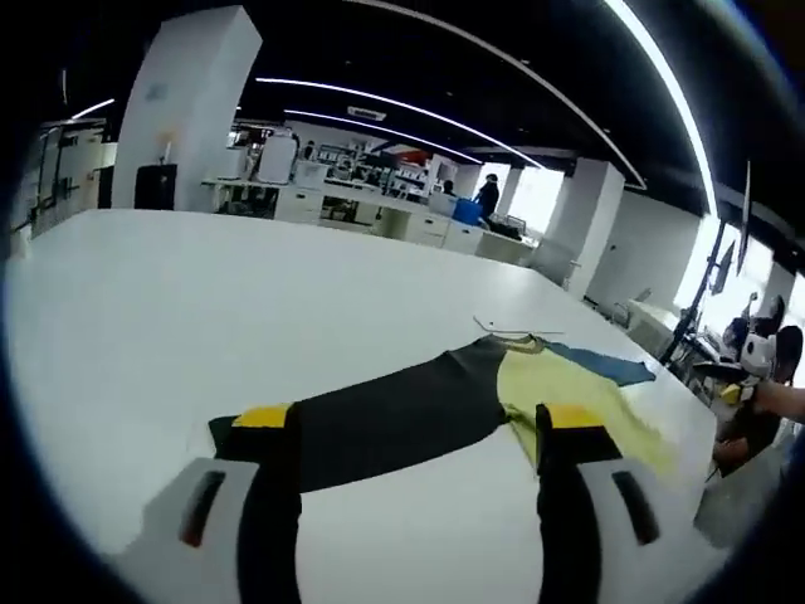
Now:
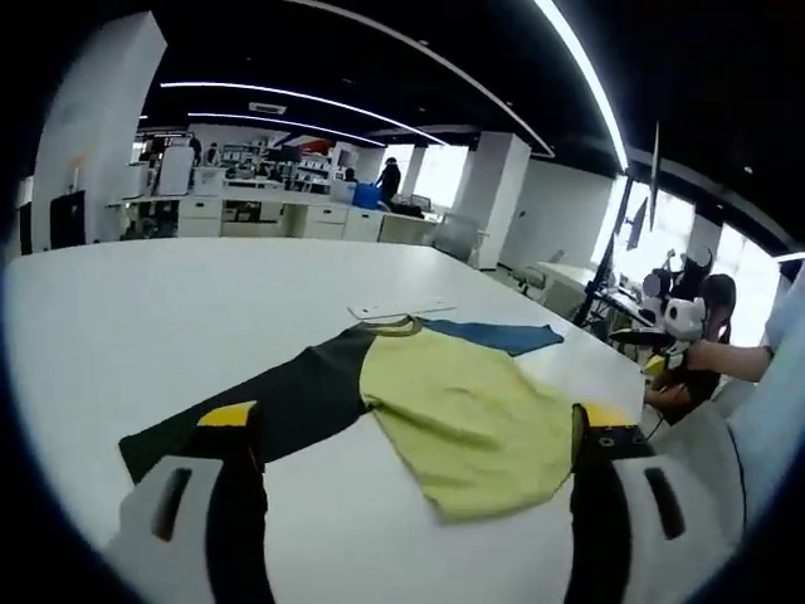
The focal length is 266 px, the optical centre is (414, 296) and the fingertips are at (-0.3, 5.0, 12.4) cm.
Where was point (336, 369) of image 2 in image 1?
[474, 376]
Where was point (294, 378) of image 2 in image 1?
[433, 380]
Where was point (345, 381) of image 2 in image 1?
[484, 390]
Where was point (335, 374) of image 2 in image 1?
[473, 381]
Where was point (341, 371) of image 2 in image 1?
[480, 379]
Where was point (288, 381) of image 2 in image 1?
[427, 383]
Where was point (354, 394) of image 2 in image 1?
[494, 403]
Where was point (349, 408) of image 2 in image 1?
[488, 417]
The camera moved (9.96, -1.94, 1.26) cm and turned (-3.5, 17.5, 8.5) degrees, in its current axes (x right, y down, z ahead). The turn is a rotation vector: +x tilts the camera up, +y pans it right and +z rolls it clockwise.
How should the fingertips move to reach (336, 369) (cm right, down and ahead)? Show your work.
Match in image 1: (474, 376)
Lens distortion: too large to triangulate
Estimated depth ≈ 36.2 cm
Right of the camera ≈ -11.3 cm
Down from the camera ≈ 10.5 cm
Offset = (right, down, depth) − fingertips = (-11.3, 10.5, 36.2) − (-0.3, 5.0, 12.4) = (-11.0, 5.5, 23.8) cm
Would closing now pinch that exact spot? no
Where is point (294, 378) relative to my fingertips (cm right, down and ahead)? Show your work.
Match in image 1: (433, 380)
Lens distortion: too large to triangulate
Estimated depth ≈ 32.4 cm
Right of the camera ≈ -16.3 cm
Down from the camera ≈ 11.1 cm
Offset = (right, down, depth) − fingertips = (-16.3, 11.1, 32.4) − (-0.3, 5.0, 12.4) = (-16.0, 6.1, 20.0) cm
Would closing now pinch that exact spot? no
